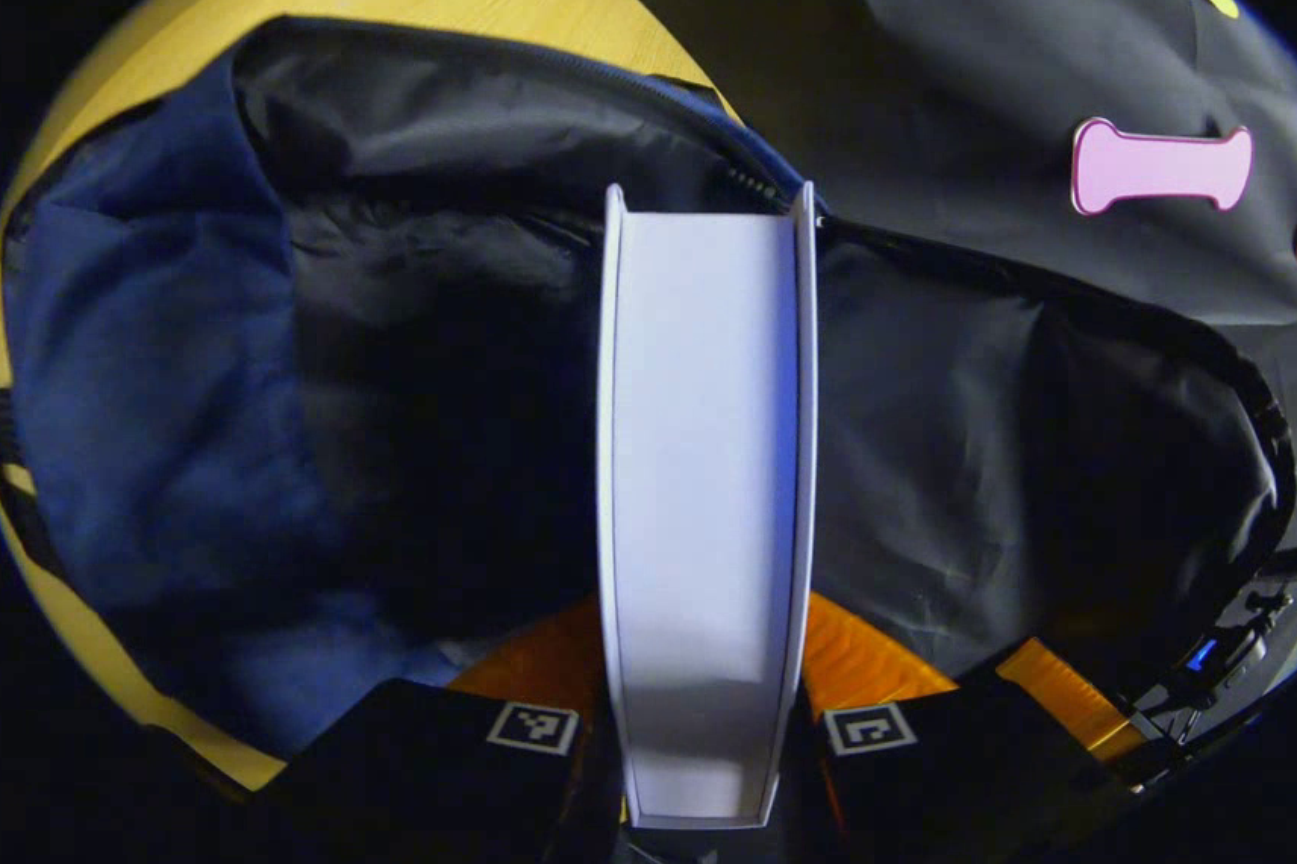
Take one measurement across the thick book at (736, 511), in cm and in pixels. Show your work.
True size ≈ 4.2 cm
Edge pixels: (599, 511), (811, 511)
Size in pixels = 811 - 599 = 212 px
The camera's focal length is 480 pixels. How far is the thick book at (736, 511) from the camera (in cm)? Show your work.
Distance = focal length · true size / size in pixels = 480 · 4.2 / 212 = 9.5 cm
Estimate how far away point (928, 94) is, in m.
0.326
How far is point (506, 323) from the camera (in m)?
0.165
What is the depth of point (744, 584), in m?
0.090
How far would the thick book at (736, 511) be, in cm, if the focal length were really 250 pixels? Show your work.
Distance = focal length · true size / size in pixels = 250 · 4.2 / 212 = 5.0 cm
